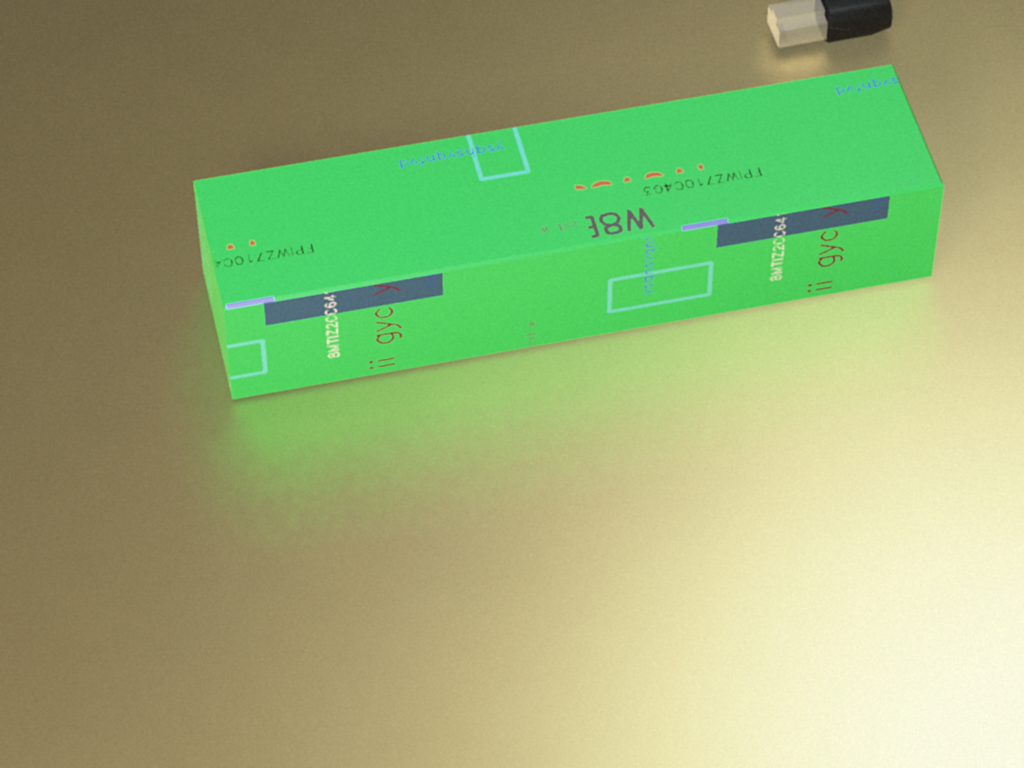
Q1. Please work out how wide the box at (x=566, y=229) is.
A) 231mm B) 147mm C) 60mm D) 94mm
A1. C

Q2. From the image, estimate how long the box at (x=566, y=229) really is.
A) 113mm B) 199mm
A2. B

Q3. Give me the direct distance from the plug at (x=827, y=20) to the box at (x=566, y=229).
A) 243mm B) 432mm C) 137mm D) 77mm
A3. C

